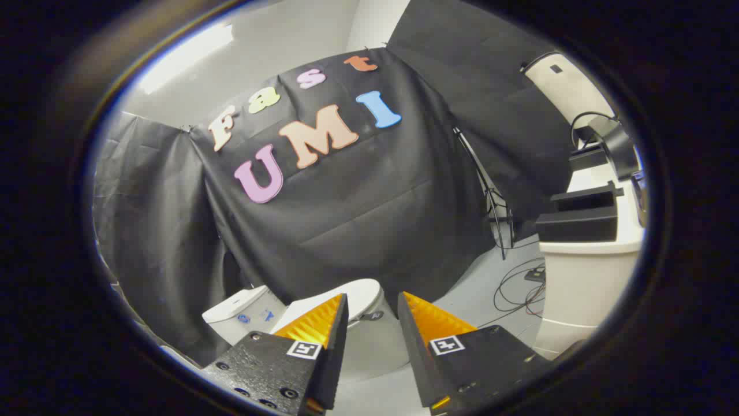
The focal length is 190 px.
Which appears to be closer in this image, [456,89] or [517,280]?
[517,280]

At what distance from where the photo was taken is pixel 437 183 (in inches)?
33.91

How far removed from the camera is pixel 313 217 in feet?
2.620

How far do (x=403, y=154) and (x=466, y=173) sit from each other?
1.318 ft

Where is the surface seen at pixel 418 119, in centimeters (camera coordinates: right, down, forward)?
(23.0, -56.0, 85.5)

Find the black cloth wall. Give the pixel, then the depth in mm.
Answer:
(358,214), 823 mm

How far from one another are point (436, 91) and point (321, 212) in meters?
1.113

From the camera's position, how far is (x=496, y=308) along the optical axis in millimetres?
499

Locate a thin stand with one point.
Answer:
[488,194]

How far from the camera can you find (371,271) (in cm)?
82.2

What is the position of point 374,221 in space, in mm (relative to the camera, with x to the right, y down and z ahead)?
(0, 50, 829)

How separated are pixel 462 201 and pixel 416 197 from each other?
0.952ft

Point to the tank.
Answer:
(242, 314)

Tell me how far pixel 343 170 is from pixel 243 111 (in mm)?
865

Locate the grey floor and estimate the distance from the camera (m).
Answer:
[473, 295], 0.670 m

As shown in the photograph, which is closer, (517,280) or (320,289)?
(517,280)

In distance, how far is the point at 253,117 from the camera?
78.6 centimetres

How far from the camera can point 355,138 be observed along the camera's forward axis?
0.852 m

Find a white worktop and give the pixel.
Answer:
(582, 277)

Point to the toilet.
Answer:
(369, 340)

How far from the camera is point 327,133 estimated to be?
0.837 meters

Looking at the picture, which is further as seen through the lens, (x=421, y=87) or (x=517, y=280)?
(x=421, y=87)

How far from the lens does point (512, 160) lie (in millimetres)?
781
